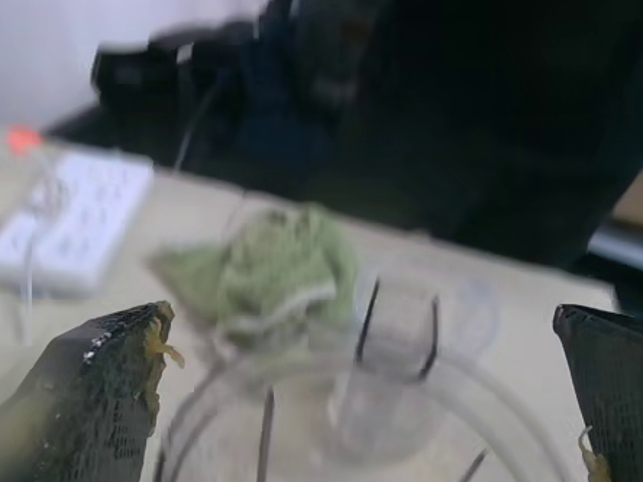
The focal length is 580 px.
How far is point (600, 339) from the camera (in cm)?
8.6
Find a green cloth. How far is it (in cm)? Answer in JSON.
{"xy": [286, 269], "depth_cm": 44.7}
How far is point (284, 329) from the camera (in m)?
0.450
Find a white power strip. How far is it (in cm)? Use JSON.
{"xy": [76, 241], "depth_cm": 46.8}
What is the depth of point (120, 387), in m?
0.079
